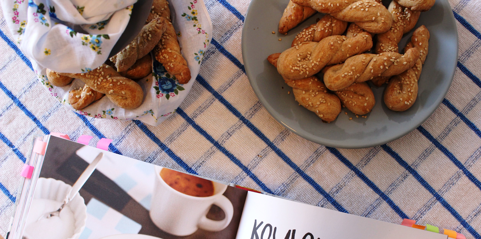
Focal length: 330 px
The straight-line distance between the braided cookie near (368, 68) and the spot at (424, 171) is 141 millimetres.
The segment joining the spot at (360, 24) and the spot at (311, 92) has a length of 84 millimetres.
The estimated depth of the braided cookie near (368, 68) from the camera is 326 millimetres.
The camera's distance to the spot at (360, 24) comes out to 338 millimetres.
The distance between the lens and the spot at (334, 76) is 327 millimetres.
